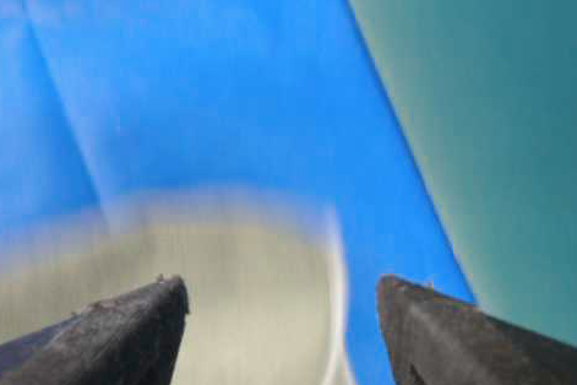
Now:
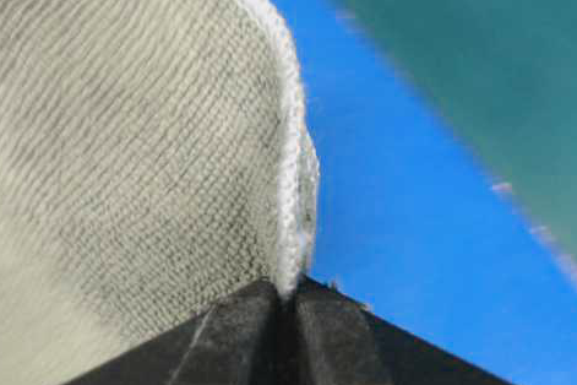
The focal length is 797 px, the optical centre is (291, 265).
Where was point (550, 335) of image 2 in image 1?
out of view
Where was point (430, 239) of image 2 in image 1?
out of view
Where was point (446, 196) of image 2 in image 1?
out of view
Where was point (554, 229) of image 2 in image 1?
out of view
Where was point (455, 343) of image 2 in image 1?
out of view
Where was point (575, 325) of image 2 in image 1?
out of view
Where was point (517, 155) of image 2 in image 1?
out of view
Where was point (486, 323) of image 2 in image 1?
out of view
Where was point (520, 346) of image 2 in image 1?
out of view
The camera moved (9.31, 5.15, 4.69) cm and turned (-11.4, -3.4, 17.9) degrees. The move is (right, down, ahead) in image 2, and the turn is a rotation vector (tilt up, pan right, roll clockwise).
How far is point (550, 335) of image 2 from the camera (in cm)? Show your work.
Same point in image 1: out of view, so can't triangulate
Depth ≈ 27.4 cm
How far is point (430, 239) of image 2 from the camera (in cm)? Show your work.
Same point in image 1: out of view, so can't triangulate
Depth ≈ 27.5 cm
